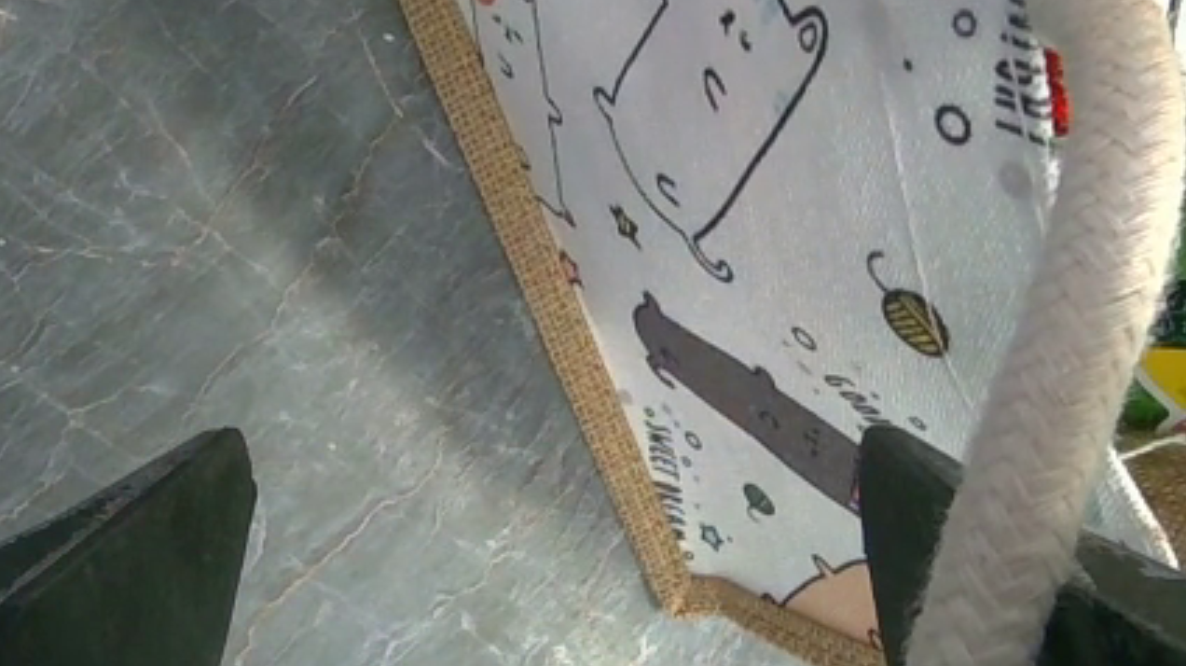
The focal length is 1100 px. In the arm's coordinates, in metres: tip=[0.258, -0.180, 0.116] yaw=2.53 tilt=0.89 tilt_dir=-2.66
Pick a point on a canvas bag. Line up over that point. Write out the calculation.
Canvas bag: at (773, 141)
Going straight down, the gripper lands at: (313, 345)
Error right in the picture ≈ 0.040 m
Error up in the picture ≈ 0.042 m
Picture right, in the arm's axes = (cos(yaw), sin(yaw)) = (cos(2.53), sin(2.53)) = (-0.819, 0.574)
Picture up, in the arm's axes = (-sin(yaw), cos(yaw)) = (-0.574, -0.819)
Move = error right × picture right + error up × picture up = 0.040 × (-0.819, 0.574) + 0.042 × (-0.574, -0.819) = (-0.057, -0.011) m
Goal = tip + move = (0.258, -0.180) + (-0.057, -0.011) = (0.201, -0.191) m
Distance to move = √((-0.057)² + (-0.011)²) = 0.058 m
Already lined up (within 0.02 m)? 0.058 ≥ 0.02, so no
